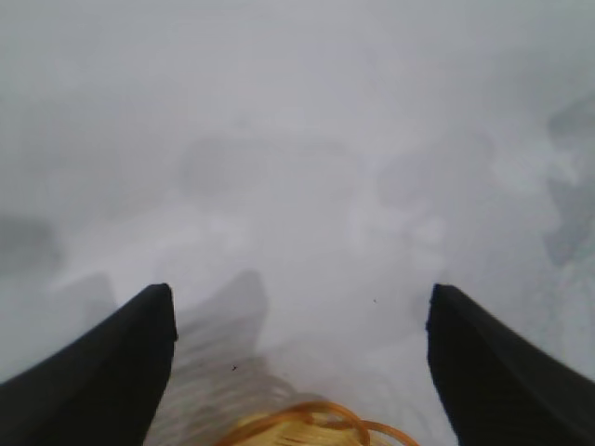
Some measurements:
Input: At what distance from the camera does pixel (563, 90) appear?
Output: 37.8cm
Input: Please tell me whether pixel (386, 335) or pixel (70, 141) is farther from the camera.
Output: pixel (386, 335)
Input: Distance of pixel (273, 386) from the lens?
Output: 22.7cm
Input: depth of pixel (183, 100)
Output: 23.4cm
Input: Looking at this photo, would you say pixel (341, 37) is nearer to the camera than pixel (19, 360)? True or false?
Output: false
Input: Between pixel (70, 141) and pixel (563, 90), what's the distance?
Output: 35.4cm
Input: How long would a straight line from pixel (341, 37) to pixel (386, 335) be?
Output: 17.4cm
